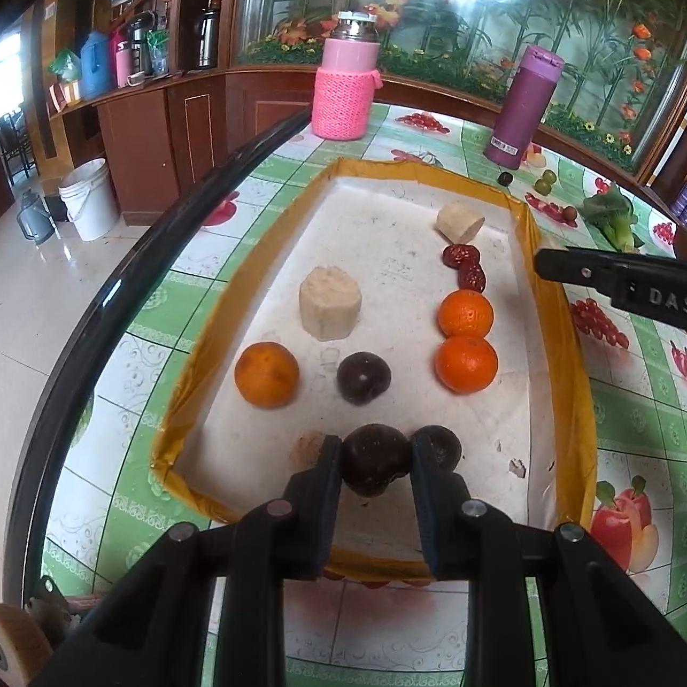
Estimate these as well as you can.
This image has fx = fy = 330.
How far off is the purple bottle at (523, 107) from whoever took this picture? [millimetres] Roughly 335 mm.
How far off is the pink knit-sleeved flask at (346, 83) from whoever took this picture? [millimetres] Roughly 286 mm.
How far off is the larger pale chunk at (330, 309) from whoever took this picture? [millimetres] Roughly 167 mm.
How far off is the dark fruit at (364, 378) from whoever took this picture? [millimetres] Roughly 161 mm.
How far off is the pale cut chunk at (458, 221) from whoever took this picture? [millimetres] Roughly 243 mm.
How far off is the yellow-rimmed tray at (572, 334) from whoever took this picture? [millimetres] Roughly 169 mm.
